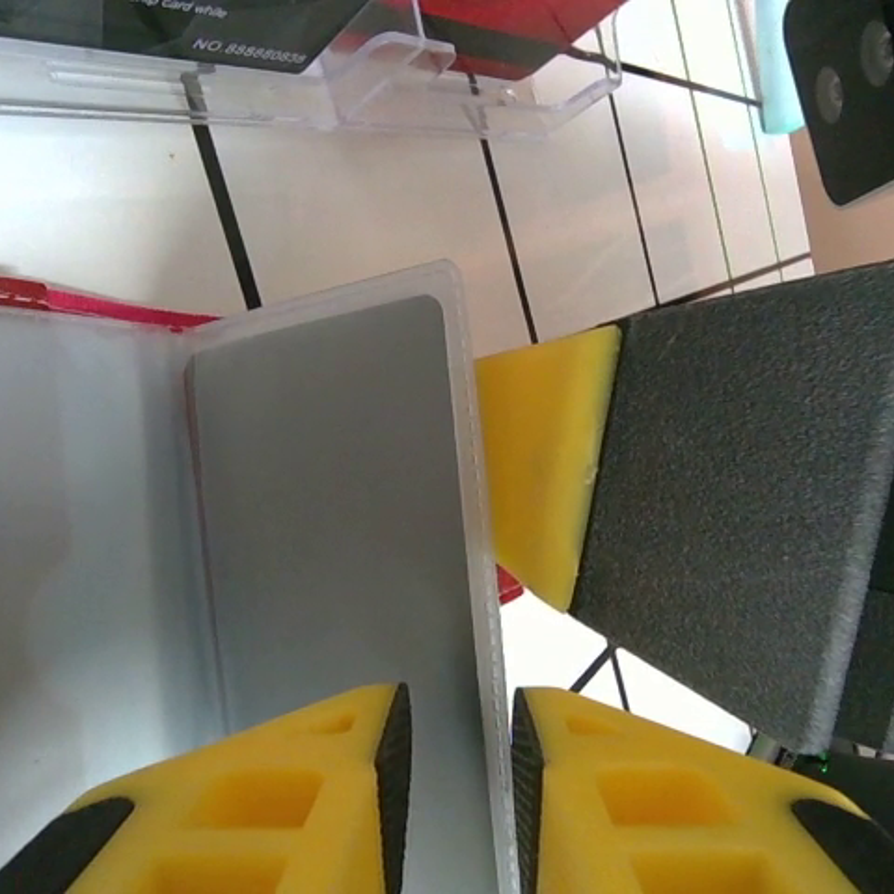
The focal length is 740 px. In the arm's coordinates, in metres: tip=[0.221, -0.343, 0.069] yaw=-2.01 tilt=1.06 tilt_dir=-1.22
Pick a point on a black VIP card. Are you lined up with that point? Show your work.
Black VIP card: at (274, 36)
Spot straight below the gripper: (462, 719)
Error right in the picture ~ -0.005 m
Error up in the picture ~ 0.121 m
Picture right, in the arm's axes = (cos(yaw), sin(yaw)) = (cos(-2.01), sin(-2.01)) = (-0.425, -0.905)
Picture up, in the arm's axes = (-sin(yaw), cos(yaw)) = (0.905, -0.425)
Move = error right * picture right + error up * picture up = -0.005 * (-0.425, -0.905) + 0.121 * (0.905, -0.425) = (0.112, -0.047) m
New position = tip + move = (0.221, -0.343) + (0.112, -0.047) = (0.333, -0.390) m
Length of the move = sqrt(0.112**2 + (-0.047)**2) = 0.121 m
Lined up (within 0.02 m)? 0.121 >= 0.02, so no
